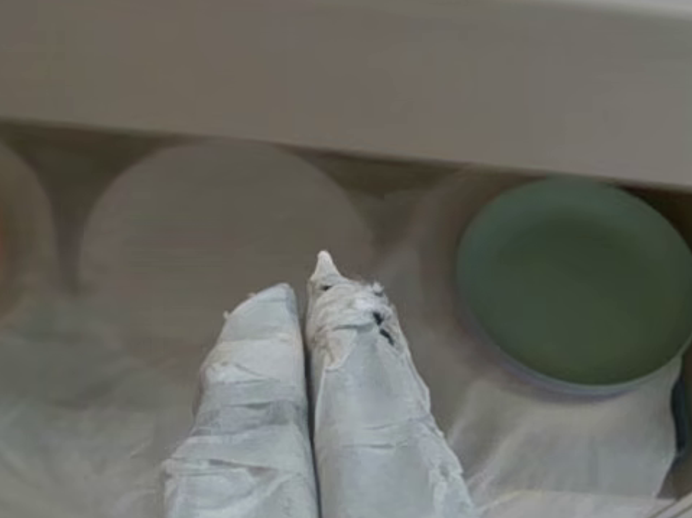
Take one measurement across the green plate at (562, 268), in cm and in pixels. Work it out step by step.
Physical size ≈ 19.4 cm
Endpoints: (481, 208), (678, 355)
Size in pixels = sqrt((678 - 481)^2 + (355 - 208)^2) = 246 px
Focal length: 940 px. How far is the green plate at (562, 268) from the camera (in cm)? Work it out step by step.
Depth = focal length * physical size / size in pixels = 940 * 19.4 / 246 = 74.1 cm
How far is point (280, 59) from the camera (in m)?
0.361
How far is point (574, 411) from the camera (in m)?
0.735
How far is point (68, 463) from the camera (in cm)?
74.8
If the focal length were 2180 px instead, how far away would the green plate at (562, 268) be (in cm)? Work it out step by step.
Depth = focal length * physical size / size in pixels = 2180 * 19.4 / 246 = 171.9 cm
